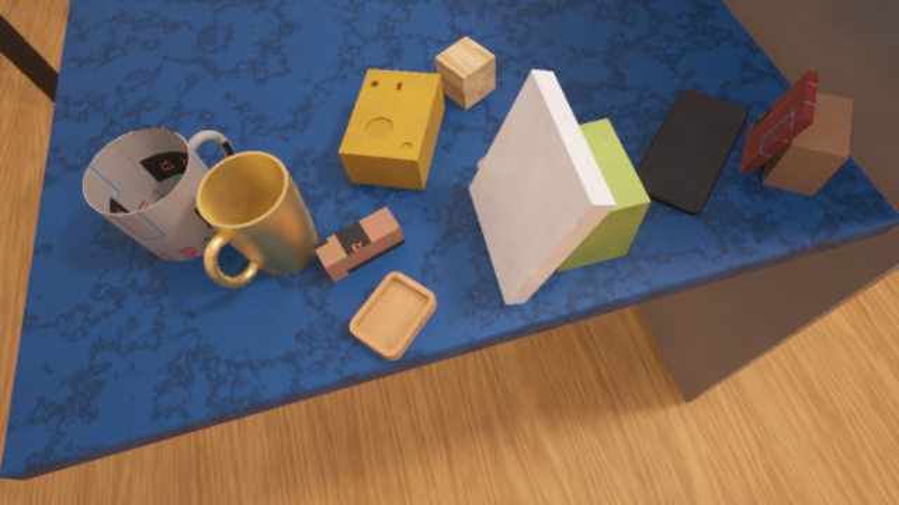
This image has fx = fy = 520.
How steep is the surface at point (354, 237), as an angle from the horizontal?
0°
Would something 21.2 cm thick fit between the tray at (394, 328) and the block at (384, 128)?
no
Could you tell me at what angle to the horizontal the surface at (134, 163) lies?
89°
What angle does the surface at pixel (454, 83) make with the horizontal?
89°
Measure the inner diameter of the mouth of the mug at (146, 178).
9.7 cm
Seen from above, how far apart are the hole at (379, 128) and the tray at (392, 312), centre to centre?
18.7 cm
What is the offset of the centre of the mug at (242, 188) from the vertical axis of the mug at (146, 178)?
11.7 cm
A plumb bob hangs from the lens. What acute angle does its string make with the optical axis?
28°
